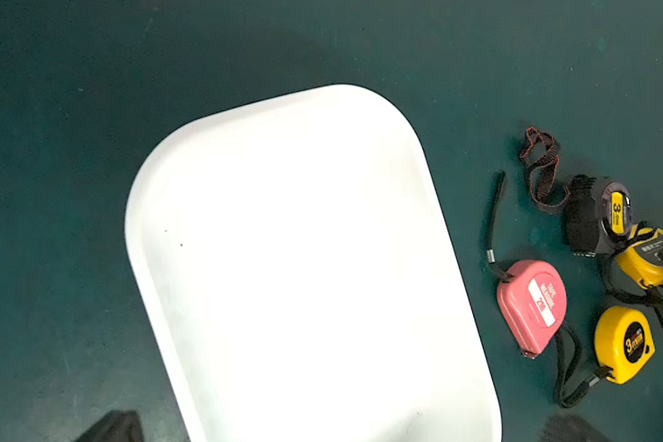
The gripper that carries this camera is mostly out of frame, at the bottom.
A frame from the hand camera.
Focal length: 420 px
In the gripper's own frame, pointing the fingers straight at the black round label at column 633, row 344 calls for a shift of 25.9 cm to the right and 19.0 cm down.
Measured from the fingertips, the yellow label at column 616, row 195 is 36.4 cm away.
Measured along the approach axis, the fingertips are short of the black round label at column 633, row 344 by 22.1 cm.
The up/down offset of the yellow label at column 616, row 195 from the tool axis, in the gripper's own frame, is 7.3 cm down.
